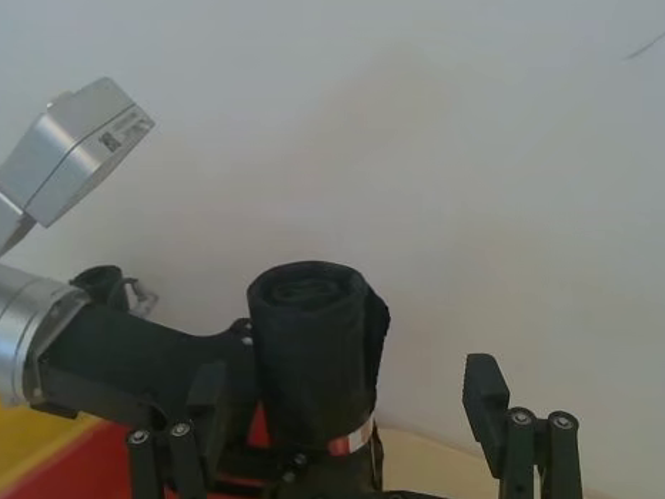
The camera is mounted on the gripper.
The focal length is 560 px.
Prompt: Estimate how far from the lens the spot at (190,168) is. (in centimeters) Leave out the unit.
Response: 47.1

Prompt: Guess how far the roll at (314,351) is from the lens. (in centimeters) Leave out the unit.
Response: 18.7

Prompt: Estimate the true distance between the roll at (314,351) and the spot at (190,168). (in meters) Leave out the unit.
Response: 0.322

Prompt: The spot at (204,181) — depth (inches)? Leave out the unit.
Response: 18.4

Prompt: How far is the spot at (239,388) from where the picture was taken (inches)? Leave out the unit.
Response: 8.4

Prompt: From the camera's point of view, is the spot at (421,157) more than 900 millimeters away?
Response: Nope.

